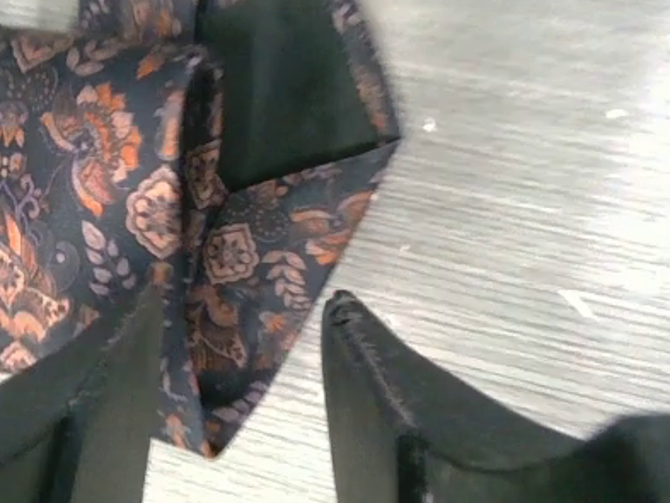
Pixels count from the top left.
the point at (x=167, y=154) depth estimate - 14.6 centimeters.
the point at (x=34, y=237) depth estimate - 15.6 centimeters.
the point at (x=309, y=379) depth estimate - 22.4 centimeters.
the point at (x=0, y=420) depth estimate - 7.8 centimeters.
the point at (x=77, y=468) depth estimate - 7.5 centimeters.
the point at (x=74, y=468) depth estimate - 7.4 centimeters.
